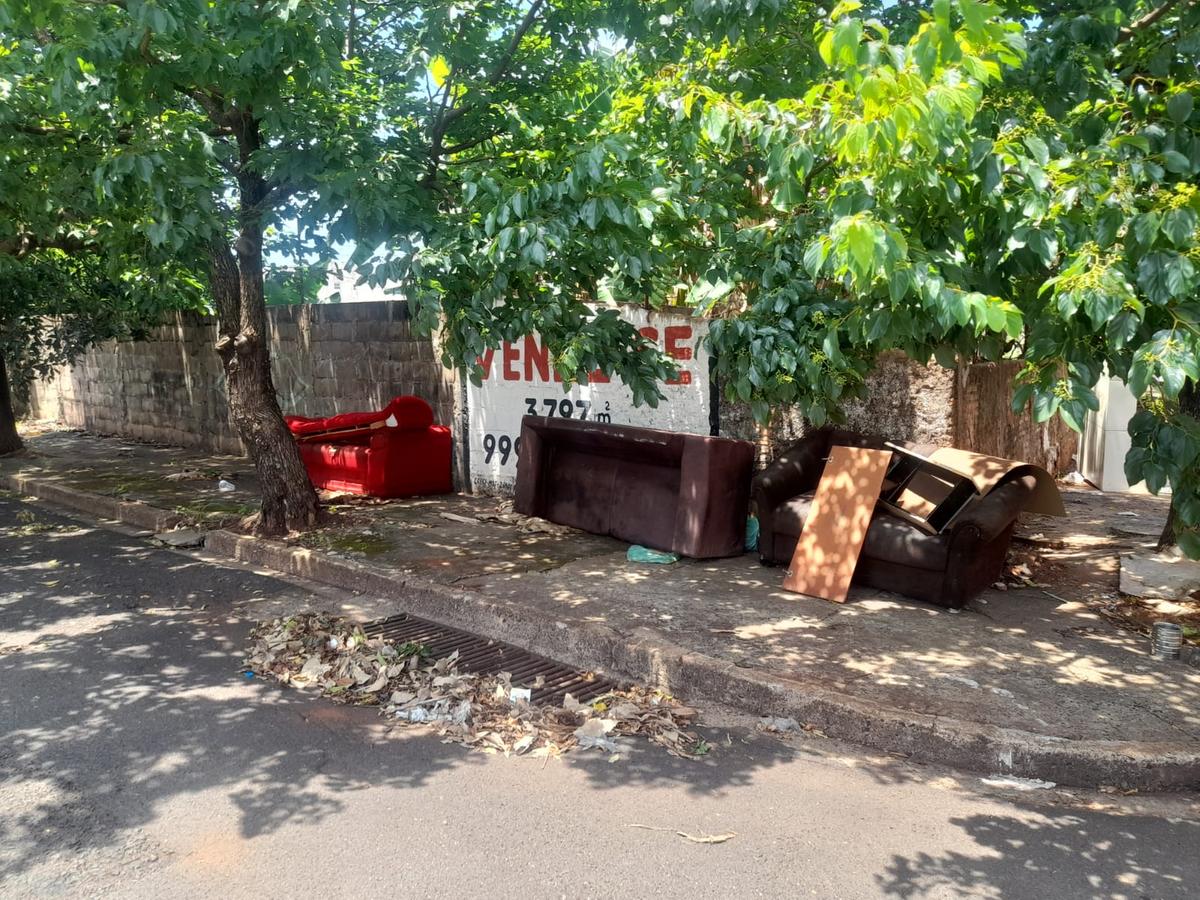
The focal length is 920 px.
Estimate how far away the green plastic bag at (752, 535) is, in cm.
719.9
